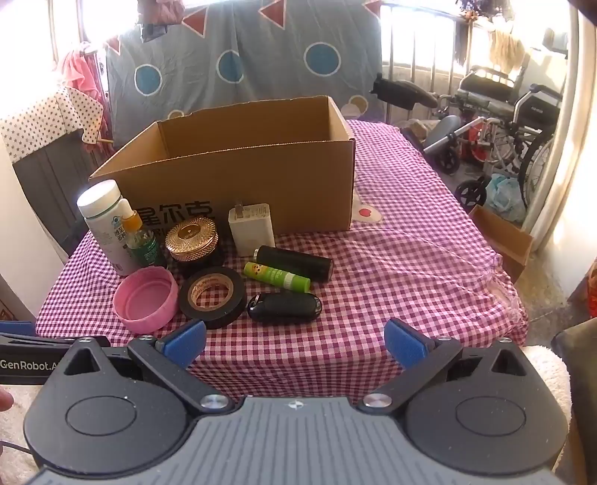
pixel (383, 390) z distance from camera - 6.0 cm
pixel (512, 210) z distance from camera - 96.7 cm
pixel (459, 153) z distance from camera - 137.2 cm
